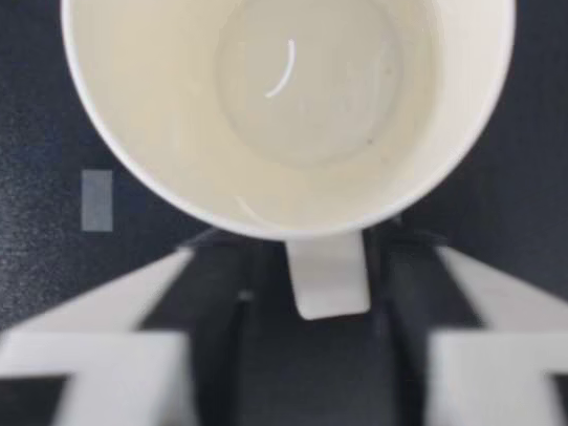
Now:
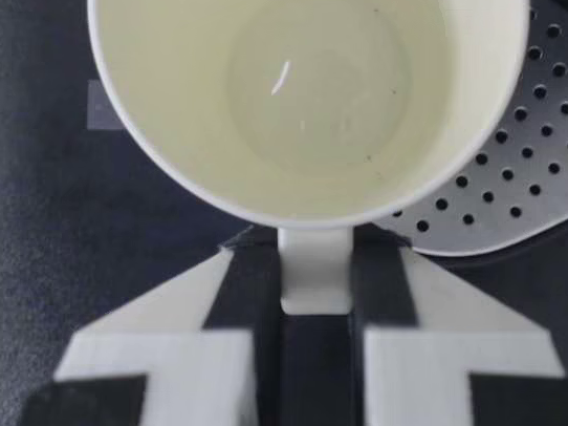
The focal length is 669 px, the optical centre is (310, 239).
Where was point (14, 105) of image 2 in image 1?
out of view
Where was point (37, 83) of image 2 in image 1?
out of view
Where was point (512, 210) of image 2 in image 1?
out of view
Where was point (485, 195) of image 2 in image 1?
out of view
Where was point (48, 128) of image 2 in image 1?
out of view
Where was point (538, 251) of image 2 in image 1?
out of view
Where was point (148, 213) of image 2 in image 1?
out of view
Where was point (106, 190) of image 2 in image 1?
out of view
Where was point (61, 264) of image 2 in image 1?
out of view
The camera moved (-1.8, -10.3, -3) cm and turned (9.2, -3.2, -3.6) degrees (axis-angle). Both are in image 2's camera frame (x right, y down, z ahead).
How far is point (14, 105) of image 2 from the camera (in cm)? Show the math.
Match in image 1: out of view, so can't triangulate
Depth ≈ 25.4 cm
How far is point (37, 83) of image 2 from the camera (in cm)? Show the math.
Match in image 1: out of view, so can't triangulate
Depth ≈ 25.3 cm
